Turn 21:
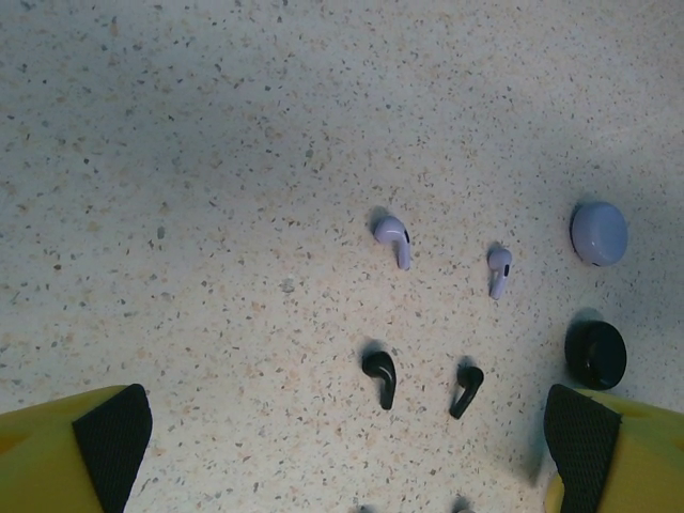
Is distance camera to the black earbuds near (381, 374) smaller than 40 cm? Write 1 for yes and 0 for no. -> 1
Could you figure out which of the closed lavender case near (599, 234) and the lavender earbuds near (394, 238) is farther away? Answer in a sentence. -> It's the closed lavender case.
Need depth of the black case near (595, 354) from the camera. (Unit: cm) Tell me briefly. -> Roughly 28.6 cm from the viewpoint.
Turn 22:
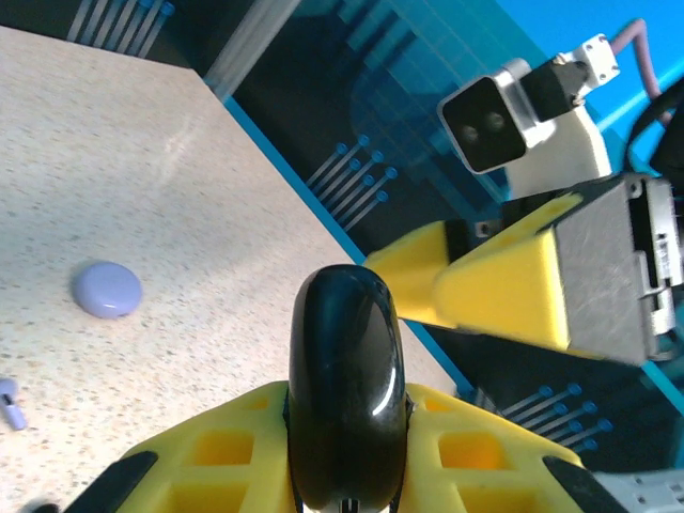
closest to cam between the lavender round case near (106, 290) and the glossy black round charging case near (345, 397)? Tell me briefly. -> The glossy black round charging case.
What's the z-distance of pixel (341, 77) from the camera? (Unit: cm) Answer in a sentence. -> The camera is 70.5 cm from pixel (341, 77).
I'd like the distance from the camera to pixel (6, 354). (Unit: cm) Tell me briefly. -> Depth: 26.7 cm.
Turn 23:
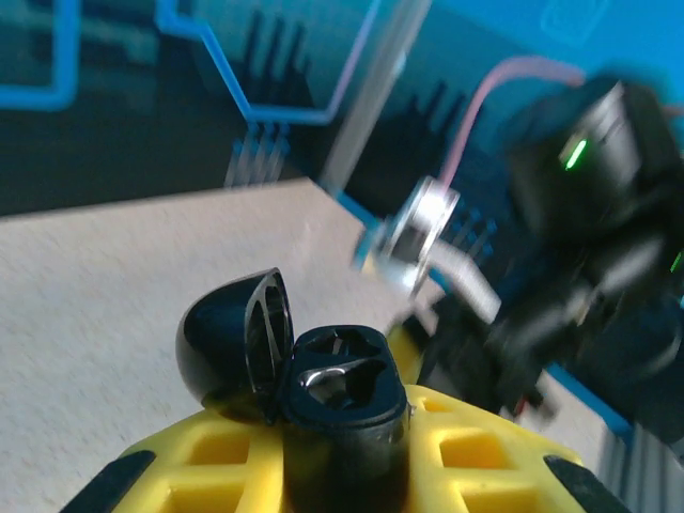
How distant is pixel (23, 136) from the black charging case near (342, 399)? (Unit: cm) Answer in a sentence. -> It's about 53.7 cm.
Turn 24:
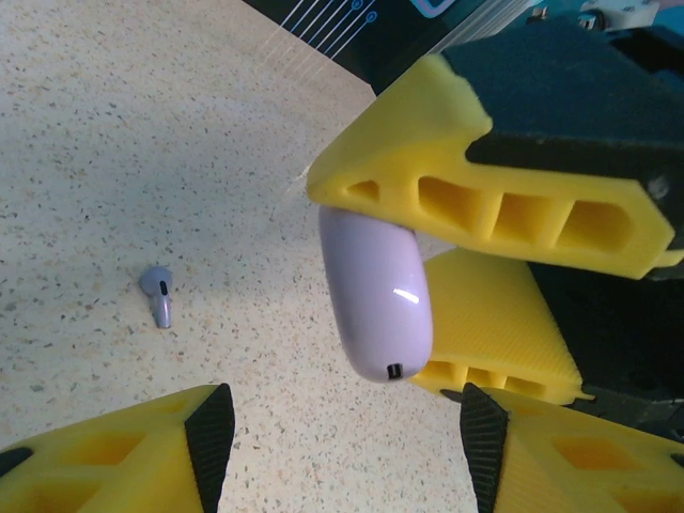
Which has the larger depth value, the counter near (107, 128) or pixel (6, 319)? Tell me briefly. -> Probably the counter near (107, 128).
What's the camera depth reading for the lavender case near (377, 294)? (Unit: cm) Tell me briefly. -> Approximately 8.2 cm.
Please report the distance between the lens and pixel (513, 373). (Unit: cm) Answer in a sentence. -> Pixel (513, 373) sits about 10.2 cm away.
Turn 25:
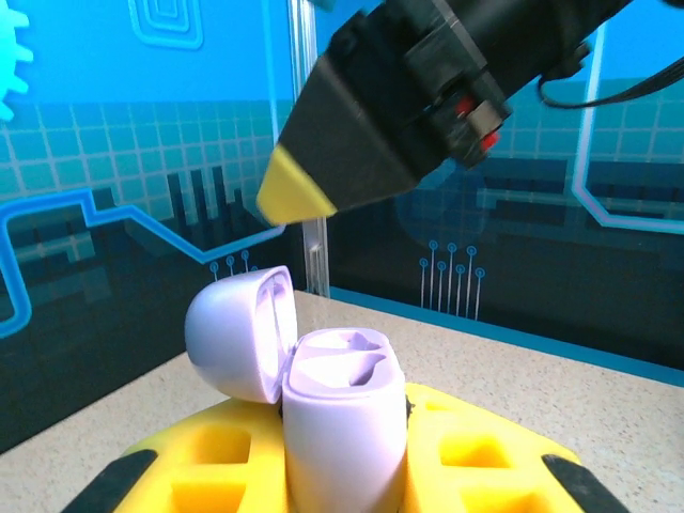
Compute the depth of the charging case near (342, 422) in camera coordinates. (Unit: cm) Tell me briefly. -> 5.8 cm from the camera.
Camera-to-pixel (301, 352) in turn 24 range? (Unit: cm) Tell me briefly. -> Maybe 27.7 cm.
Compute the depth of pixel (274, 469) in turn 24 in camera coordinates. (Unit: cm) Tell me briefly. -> 21.8 cm from the camera.
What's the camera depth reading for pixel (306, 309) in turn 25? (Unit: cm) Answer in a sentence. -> Its depth is about 84.2 cm.
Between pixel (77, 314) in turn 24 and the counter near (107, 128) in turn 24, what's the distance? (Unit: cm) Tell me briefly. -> Best guess: 12.5 cm.
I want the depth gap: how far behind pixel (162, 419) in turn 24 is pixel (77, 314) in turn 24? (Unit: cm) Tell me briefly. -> Approximately 10.9 cm.
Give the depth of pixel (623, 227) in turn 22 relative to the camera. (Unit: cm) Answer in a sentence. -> It's roughly 13.1 cm from the lens.
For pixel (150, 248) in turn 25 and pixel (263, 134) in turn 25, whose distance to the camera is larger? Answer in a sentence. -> It would be pixel (263, 134) in turn 25.
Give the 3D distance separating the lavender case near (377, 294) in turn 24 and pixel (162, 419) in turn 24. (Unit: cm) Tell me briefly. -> Somewhere around 4.6 cm.
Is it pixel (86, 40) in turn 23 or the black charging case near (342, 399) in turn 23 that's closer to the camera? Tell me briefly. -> Should be the black charging case near (342, 399) in turn 23.
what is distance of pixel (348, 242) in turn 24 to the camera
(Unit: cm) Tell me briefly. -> About 8.4 cm.
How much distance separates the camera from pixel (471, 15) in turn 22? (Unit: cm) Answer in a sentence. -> I'd say 60.7 cm.
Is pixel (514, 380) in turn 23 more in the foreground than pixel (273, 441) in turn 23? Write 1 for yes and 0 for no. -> 0
